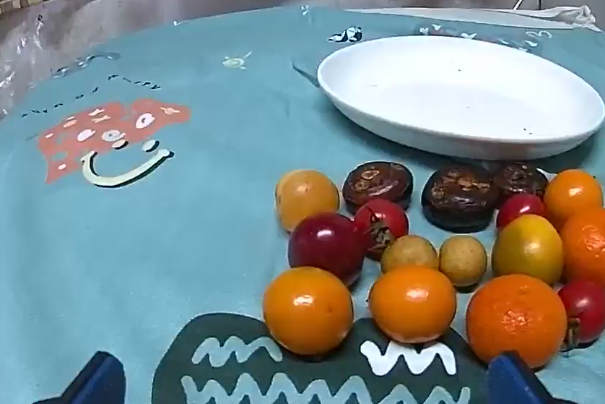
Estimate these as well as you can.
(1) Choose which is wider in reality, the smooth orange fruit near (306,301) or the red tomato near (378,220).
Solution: The smooth orange fruit
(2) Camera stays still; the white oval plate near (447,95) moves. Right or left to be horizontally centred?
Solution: Left
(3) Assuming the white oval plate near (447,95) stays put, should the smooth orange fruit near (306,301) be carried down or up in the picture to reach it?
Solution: Up
